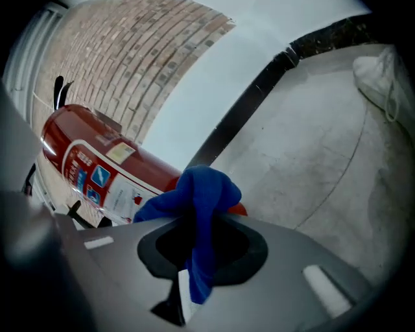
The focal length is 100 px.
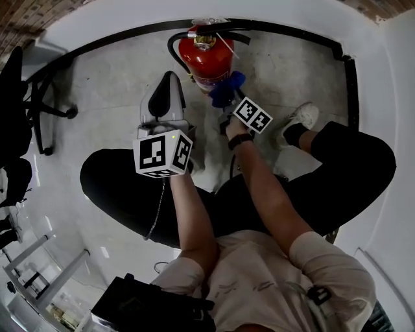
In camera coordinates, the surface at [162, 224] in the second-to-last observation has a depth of 65 mm.
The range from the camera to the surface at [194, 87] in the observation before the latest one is 329 mm.
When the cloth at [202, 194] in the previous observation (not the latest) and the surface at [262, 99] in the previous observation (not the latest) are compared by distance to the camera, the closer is the cloth at [202, 194] in the previous observation (not the latest).
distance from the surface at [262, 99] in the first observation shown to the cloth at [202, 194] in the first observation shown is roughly 448 mm
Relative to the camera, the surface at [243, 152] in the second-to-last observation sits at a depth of 291 mm.
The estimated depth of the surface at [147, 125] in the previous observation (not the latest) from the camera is 404 mm.
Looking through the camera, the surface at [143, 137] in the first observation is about 424 mm away.
